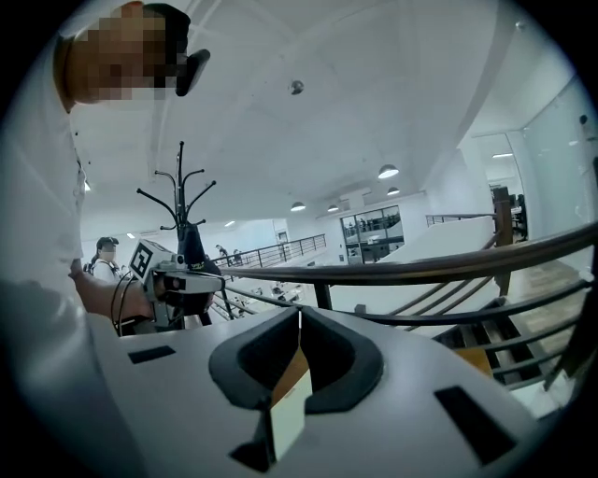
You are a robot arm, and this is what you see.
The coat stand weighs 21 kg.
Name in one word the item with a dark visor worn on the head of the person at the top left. Cap
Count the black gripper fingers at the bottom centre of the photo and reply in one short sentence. There are two black gripper fingers.
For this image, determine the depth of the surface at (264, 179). 4.81 metres
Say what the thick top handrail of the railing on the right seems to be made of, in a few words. Brown polished wood
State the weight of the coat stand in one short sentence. The coat stand weighs 21 kg.
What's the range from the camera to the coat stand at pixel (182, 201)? 0.54 metres
